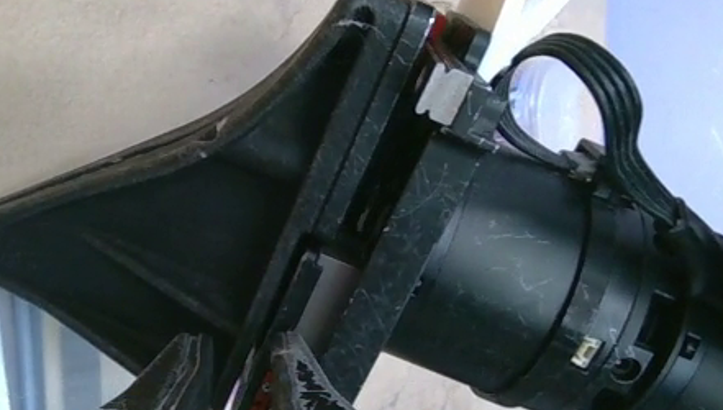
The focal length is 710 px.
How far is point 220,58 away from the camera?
0.836 ft

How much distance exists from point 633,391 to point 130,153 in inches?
5.01

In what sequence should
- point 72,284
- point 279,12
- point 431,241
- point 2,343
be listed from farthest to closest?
point 279,12 > point 2,343 > point 72,284 > point 431,241

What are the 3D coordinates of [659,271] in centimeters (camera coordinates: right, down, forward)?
(6.3, 1.4, 15.7)

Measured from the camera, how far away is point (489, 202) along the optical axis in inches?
5.94

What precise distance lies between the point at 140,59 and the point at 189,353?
0.132 metres

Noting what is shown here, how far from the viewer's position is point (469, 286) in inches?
5.88

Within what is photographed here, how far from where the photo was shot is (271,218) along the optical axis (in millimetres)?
151

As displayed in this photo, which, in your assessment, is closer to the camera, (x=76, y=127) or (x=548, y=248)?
(x=548, y=248)

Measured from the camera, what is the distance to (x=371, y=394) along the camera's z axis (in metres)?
0.357

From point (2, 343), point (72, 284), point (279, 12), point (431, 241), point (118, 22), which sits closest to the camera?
point (431, 241)

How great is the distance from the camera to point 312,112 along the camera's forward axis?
0.142 metres

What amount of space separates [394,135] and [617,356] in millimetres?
67

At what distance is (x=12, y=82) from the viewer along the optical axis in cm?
18.7

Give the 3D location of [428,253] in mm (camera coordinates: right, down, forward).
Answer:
(12, 9, 138)

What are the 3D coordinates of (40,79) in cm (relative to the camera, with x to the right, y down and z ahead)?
(-9.2, -3.6, 19.4)

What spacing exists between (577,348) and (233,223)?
0.254ft

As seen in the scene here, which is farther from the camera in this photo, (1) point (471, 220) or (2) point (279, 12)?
(2) point (279, 12)

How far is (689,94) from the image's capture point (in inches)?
24.62

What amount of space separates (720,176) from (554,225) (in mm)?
524

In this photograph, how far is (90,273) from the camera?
160 millimetres

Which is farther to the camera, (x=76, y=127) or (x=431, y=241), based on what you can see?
(x=76, y=127)
